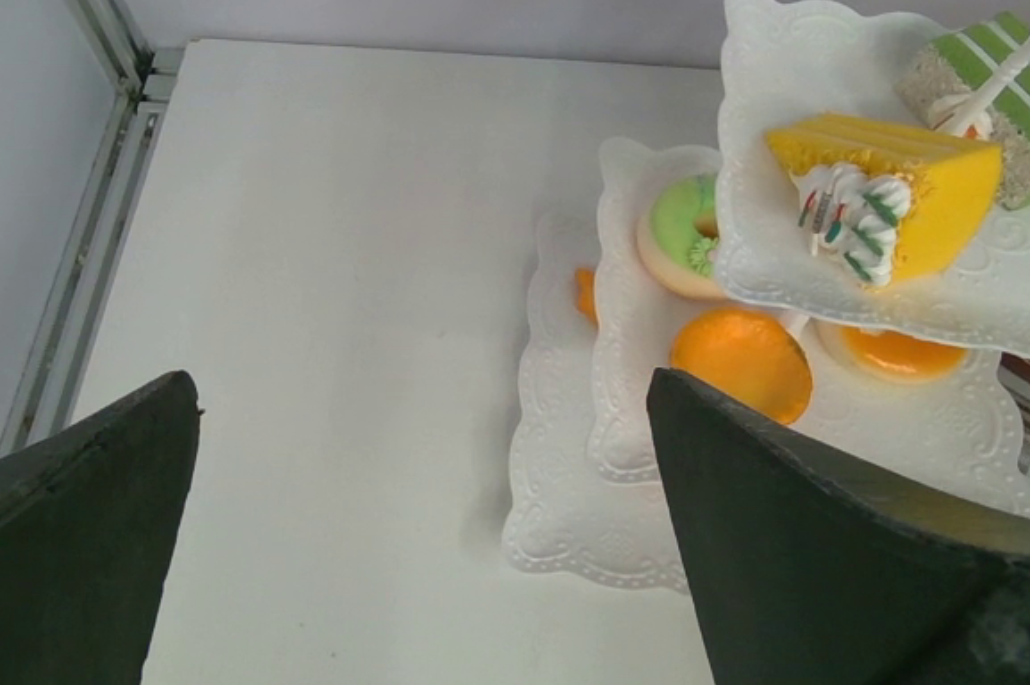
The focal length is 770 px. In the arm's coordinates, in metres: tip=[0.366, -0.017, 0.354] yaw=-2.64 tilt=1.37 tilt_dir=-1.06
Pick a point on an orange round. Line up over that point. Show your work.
Orange round: at (736, 350)
Where the gripper would land: (442, 598)
Error right in the image ≈ 0.137 m
Error up in the image ≈ 0.088 m
Image right, in the arm's axes = (cos(yaw), sin(yaw)) = (cos(-2.64), sin(-2.64)) = (-0.877, -0.481)
Image up, in the arm's axes = (-sin(yaw), cos(yaw)) = (0.481, -0.877)
Move = error right × image right + error up × image up = 0.137 × (-0.877, -0.481) + 0.088 × (0.481, -0.877) = (-0.078, -0.143) m
Goal = tip + move = (0.366, -0.017) + (-0.078, -0.143) = (0.288, -0.160) m
Length of the move = √((-0.078)² + (-0.143)²) = 0.163 m
Lined up already (within 0.02 m)? 0.163 ≥ 0.02, so no
